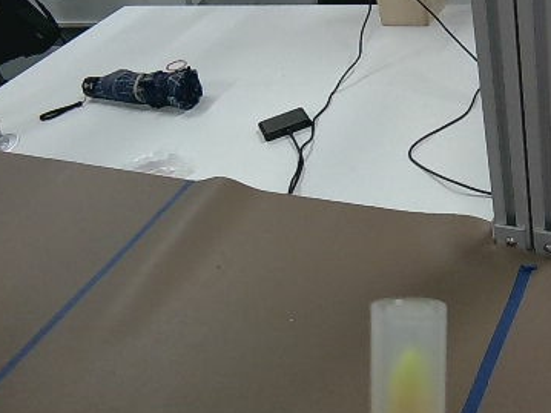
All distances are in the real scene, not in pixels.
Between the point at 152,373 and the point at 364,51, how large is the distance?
77.0 centimetres

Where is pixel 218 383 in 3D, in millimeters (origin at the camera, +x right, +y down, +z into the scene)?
(-44, 140, 573)

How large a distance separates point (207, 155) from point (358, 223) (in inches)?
17.31

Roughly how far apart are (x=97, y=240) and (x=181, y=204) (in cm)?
9.5

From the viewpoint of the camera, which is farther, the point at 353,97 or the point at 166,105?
the point at 166,105

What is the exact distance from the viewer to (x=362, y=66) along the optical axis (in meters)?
1.165

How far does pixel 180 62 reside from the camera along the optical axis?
4.437ft

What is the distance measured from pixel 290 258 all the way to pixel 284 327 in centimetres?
8.5

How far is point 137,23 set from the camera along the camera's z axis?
1.605 metres

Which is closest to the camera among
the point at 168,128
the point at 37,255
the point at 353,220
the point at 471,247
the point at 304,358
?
the point at 304,358

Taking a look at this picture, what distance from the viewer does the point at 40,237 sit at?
2.674 feet

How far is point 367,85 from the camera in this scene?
1110 mm

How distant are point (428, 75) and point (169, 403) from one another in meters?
0.701

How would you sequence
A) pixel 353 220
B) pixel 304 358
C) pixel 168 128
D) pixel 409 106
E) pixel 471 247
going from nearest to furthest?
pixel 304 358, pixel 471 247, pixel 353 220, pixel 409 106, pixel 168 128

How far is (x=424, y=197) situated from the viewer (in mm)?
855

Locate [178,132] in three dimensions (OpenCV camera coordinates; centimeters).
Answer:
(-15.3, -11.8, 114.8)

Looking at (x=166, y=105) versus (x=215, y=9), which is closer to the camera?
(x=166, y=105)

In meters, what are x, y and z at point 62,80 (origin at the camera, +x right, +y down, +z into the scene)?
(-0.422, -0.251, 1.451)

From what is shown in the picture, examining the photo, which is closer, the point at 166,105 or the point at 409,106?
the point at 409,106

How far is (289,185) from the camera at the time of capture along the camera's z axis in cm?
94.9

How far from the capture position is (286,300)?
62.5 centimetres

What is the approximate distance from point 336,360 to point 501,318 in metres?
0.132

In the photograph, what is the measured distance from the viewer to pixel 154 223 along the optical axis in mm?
773
